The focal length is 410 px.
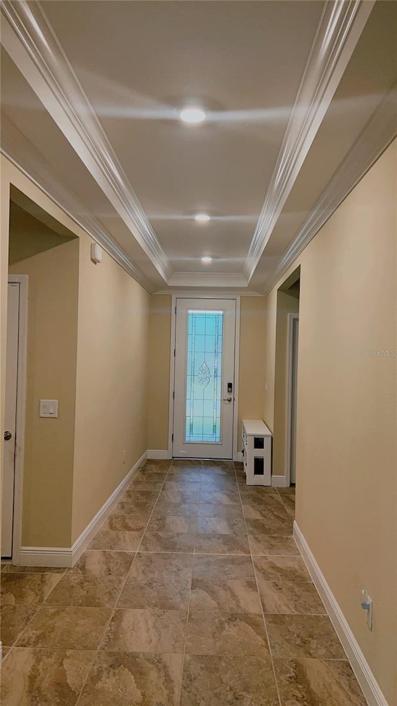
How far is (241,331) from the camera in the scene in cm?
570

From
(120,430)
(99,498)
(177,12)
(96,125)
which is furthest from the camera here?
(120,430)

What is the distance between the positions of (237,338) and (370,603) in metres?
4.21

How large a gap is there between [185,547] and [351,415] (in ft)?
5.99

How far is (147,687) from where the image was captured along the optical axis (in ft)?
5.79

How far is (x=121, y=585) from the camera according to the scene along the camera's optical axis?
2.57 metres

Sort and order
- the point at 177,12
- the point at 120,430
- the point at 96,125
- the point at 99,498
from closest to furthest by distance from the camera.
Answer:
the point at 177,12 < the point at 96,125 < the point at 99,498 < the point at 120,430

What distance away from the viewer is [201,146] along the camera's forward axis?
6.98ft

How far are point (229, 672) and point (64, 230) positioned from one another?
2.53 m

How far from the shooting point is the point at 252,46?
1.42 meters

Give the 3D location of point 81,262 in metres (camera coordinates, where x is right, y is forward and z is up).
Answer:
(-0.79, 2.78, 0.62)

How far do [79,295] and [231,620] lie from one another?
2156mm

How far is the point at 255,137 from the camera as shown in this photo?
80.0 inches

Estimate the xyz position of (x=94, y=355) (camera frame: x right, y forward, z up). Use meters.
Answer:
(-0.81, 3.18, -0.02)

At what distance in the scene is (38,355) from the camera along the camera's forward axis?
2734mm

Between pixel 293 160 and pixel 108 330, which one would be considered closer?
pixel 293 160

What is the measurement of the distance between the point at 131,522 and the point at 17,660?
1678 mm

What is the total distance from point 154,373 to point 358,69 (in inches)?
190

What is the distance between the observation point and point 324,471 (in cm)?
245

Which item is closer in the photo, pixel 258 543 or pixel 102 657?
pixel 102 657

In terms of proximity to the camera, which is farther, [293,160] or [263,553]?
[263,553]

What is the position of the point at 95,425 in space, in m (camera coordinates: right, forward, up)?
(-0.82, 3.23, -0.58)

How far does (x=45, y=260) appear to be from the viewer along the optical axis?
8.96ft
